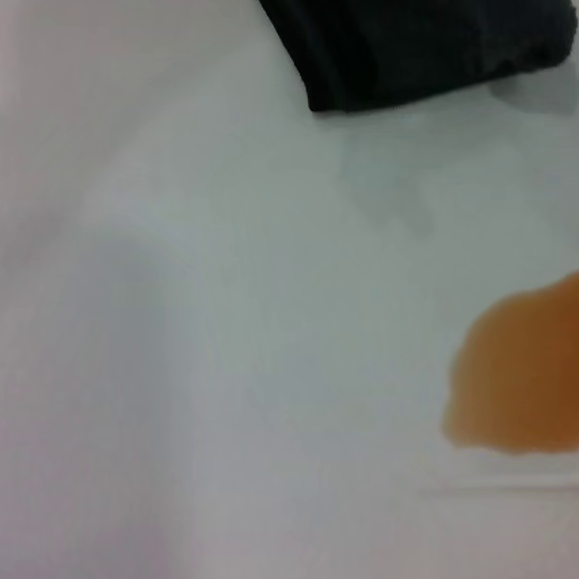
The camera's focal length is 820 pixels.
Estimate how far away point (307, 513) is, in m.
0.221
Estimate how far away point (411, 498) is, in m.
0.224
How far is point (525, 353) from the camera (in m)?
0.241
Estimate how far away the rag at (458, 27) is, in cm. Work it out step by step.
Actual size: about 10.2 cm
Edge pixels: (274, 27), (576, 27)
Size in pixels = 576 - 274 = 302 px
Distance = focal length * actual size / size in pixels = 820 * 10.2 / 302 = 27.7 cm
